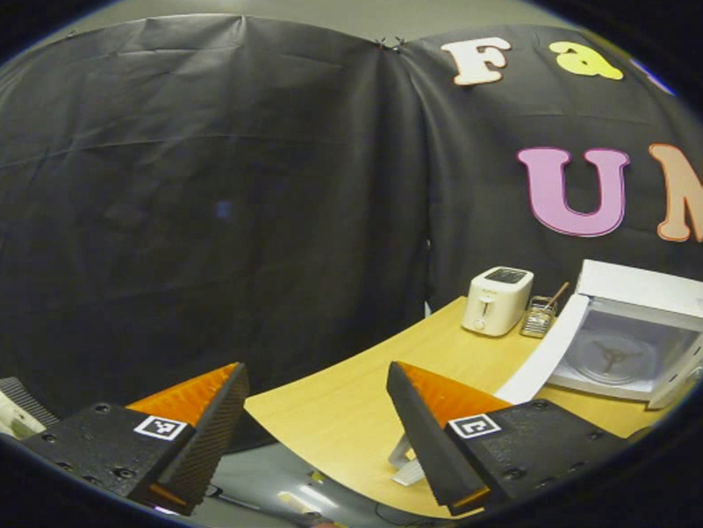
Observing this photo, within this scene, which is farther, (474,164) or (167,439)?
(474,164)

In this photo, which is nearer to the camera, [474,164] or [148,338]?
[148,338]

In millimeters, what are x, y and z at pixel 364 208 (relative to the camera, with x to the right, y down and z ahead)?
(39, -172, 767)

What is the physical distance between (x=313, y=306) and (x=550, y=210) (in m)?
0.728

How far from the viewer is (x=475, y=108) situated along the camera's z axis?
0.705 meters

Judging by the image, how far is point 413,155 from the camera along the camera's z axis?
2.710ft

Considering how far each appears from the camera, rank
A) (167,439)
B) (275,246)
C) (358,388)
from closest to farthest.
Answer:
(167,439) → (358,388) → (275,246)

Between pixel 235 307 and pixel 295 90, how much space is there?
2.130 feet

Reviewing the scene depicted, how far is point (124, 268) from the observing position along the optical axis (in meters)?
0.475

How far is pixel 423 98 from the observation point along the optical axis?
2.654 feet

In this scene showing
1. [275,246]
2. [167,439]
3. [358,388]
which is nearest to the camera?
[167,439]

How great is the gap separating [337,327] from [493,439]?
2.529 ft

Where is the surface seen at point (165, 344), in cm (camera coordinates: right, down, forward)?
(-43.9, 22.4, 55.3)

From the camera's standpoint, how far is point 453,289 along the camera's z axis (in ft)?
2.938

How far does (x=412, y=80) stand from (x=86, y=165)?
1.034 m

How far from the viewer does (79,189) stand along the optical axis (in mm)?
377

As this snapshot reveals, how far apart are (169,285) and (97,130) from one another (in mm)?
452

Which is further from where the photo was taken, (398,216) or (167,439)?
(398,216)

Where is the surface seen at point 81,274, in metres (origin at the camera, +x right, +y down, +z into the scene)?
(-0.583, 0.030, 0.412)

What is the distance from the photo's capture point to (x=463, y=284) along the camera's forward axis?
870mm

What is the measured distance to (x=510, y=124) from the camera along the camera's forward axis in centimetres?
64.5

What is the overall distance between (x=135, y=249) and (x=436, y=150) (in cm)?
91.0

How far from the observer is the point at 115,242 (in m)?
0.456
